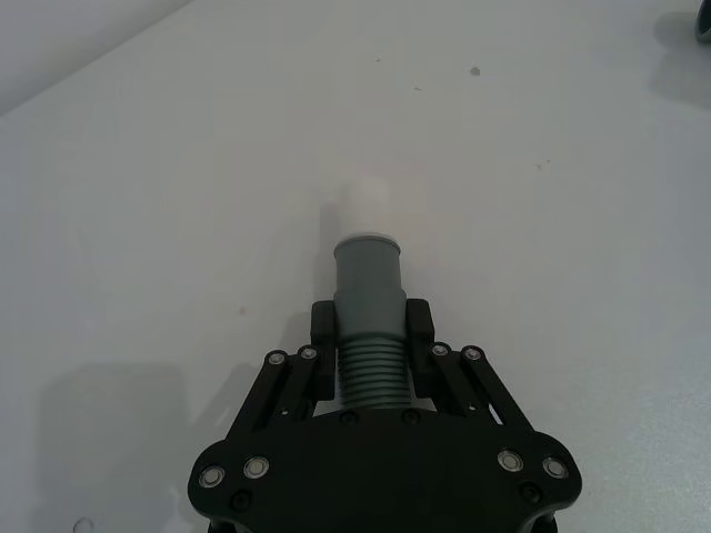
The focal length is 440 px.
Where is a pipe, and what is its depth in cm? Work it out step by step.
Pixel: (369, 356)
Endpoints: (337, 323), (405, 320)
Apparent size = sqrt((405 - 337)**2 + (323 - 320)**2) = 68 px
Physical size ~ 2.4 cm
Distance = focal length * physical size / apparent size = 440 * 2.4 / 68 = 15.5 cm
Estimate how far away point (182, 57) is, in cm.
26.7
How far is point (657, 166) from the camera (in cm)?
19.6
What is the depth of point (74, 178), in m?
0.233
